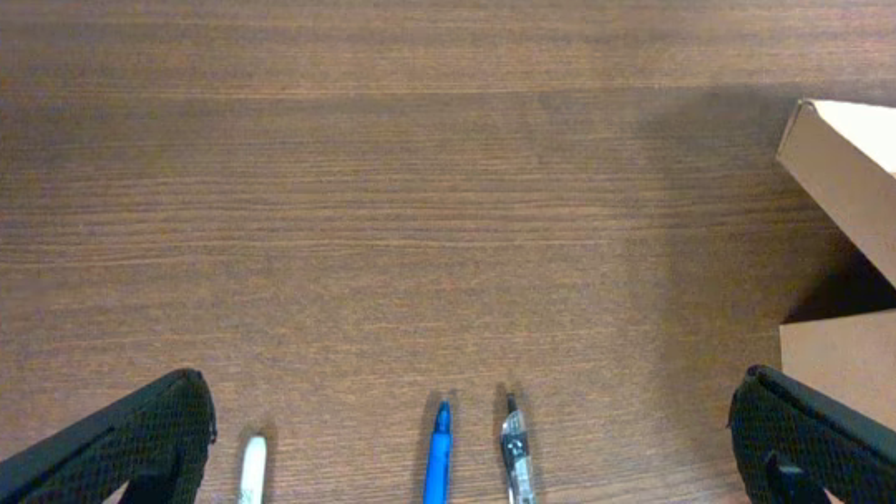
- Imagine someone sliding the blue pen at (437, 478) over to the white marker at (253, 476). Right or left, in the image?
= left
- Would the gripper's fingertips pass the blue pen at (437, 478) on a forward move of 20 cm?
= Yep
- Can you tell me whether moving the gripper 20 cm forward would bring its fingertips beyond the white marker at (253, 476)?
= Yep
